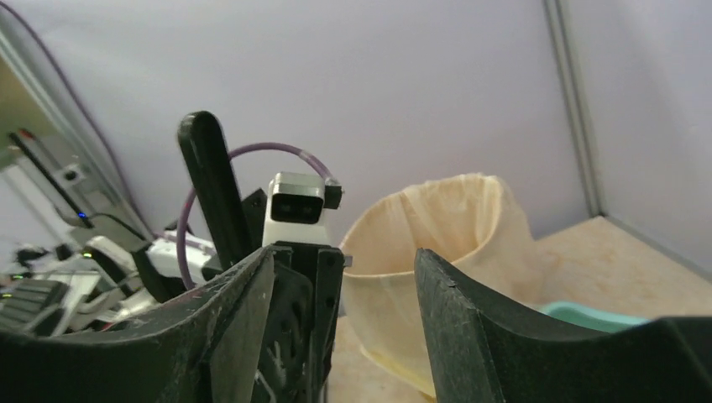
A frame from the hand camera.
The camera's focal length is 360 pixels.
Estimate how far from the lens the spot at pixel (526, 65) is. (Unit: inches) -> 30.1 in, roughly.
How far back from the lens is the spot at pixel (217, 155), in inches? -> Looks like 6.7 in.
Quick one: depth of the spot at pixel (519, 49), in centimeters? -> The spot at pixel (519, 49) sits about 75.2 cm away.
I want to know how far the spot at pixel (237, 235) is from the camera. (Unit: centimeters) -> The spot at pixel (237, 235) sits about 18.8 cm away.
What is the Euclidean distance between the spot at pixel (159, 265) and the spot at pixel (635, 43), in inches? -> ~32.9 in
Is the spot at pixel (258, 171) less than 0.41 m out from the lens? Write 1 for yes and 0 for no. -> 0
